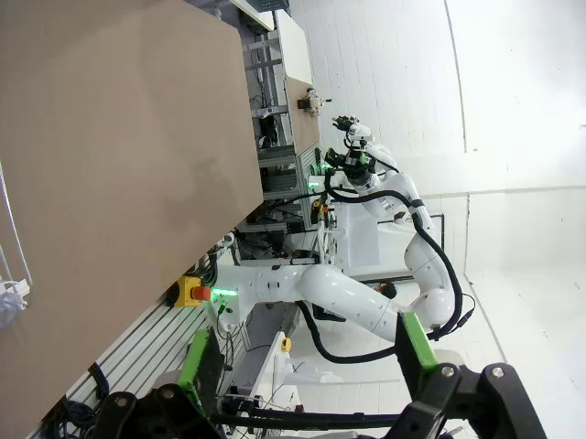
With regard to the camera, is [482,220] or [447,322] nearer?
[447,322]

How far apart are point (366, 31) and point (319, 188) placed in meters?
2.745

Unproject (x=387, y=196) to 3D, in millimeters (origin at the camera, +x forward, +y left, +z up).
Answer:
(1042, -286, 130)

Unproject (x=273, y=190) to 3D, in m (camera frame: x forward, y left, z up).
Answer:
(2.912, 0.234, 0.406)

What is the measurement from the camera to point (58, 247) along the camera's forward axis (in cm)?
33.9

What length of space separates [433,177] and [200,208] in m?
4.174

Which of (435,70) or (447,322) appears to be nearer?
(447,322)

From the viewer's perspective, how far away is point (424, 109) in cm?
401.7

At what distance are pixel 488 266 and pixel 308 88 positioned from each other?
3.620 metres

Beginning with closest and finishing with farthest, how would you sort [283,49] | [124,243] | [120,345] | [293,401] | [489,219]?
[124,243]
[120,345]
[293,401]
[283,49]
[489,219]

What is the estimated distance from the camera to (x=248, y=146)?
1.018 meters

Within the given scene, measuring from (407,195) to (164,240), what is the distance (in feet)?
2.461

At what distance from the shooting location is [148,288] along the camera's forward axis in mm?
521

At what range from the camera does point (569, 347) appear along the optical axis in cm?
279.2

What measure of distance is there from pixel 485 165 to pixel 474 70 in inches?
51.92

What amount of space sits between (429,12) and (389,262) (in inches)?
141.34

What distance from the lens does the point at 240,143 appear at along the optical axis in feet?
3.129

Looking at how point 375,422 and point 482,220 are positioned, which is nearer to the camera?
point 375,422

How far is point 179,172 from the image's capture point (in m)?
0.631

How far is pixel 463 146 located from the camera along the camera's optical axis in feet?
13.207

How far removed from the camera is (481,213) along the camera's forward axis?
4204mm

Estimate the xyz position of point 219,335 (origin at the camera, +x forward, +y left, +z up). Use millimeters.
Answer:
(1005, 257, -316)

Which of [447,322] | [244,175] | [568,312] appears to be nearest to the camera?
[447,322]
